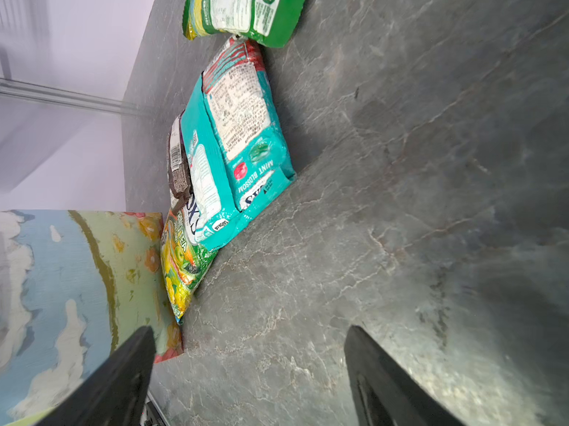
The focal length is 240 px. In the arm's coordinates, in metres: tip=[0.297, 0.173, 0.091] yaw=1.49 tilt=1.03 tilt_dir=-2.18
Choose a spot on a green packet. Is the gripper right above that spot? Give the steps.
Green packet: at (260, 16)
Going straight down, the gripper lands at: (356, 293)
Error right in the image ≈ -0.054 m
Error up in the image ≈ 0.165 m
Image right, in the arm's axes = (cos(yaw), sin(yaw)) = (cos(1.49), sin(1.49)) = (0.081, 0.997)
Image up, in the arm's axes = (-sin(yaw), cos(yaw)) = (-0.997, 0.081)
Move = error right × image right + error up × image up = -0.054 × (0.081, 0.997) + 0.165 × (-0.997, 0.081) = (-0.169, -0.040) m
Goal = tip + move = (0.297, 0.173) + (-0.169, -0.040) = (0.128, 0.133) m
Distance to move = √((-0.169)² + (-0.040)²) = 0.174 m
Lined up (within 0.02 m)? 0.174 ≥ 0.02, so no
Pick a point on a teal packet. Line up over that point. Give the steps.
Teal packet: at (236, 149)
Going straight down, the gripper lands at: (356, 293)
Error right in the image ≈ -0.079 m
Error up in the image ≈ 0.086 m
Image right, in the arm's axes = (cos(yaw), sin(yaw)) = (cos(1.49), sin(1.49)) = (0.081, 0.997)
Image up, in the arm's axes = (-sin(yaw), cos(yaw)) = (-0.997, 0.081)
Move = error right × image right + error up × image up = -0.079 × (0.081, 0.997) + 0.086 × (-0.997, 0.081) = (-0.092, -0.072) m
Goal = tip + move = (0.297, 0.173) + (-0.092, -0.072) = (0.205, 0.101) m
Distance to move = √((-0.092)² + (-0.072)²) = 0.117 m
Lined up to begin with (within 0.02 m)? 0.117 ≥ 0.02, so no
